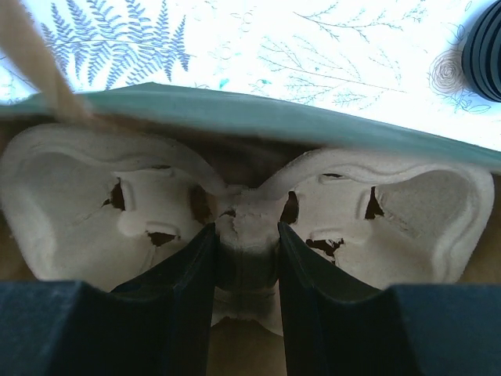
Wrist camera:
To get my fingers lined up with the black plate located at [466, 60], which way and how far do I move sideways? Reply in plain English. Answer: The side offset from the fingertips to the black plate located at [466, 60] works out to 0.192 m right.
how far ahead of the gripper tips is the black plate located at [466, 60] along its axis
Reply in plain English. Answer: For the fingertips to be even with the black plate located at [466, 60], the arm must advance 0.181 m.
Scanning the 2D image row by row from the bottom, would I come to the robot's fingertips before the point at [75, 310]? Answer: No.
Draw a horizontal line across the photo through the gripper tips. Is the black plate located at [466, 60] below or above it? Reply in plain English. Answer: In the photo, the black plate located at [466, 60] is above the gripper tips.
